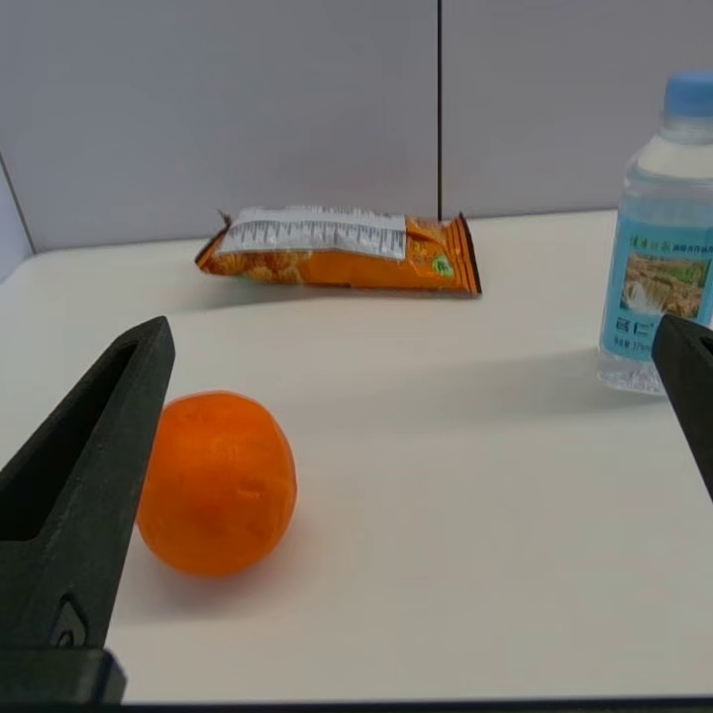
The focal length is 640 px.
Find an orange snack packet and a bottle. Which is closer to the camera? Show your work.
Orange snack packet: pixel (296, 246), depth ≈ 48.8 cm
Bottle: pixel (683, 196), depth ≈ 31.4 cm
Comparison: 31.4 < 48.8
Closer: bottle
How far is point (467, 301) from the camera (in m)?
0.492
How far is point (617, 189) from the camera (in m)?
0.628
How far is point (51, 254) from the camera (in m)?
0.624
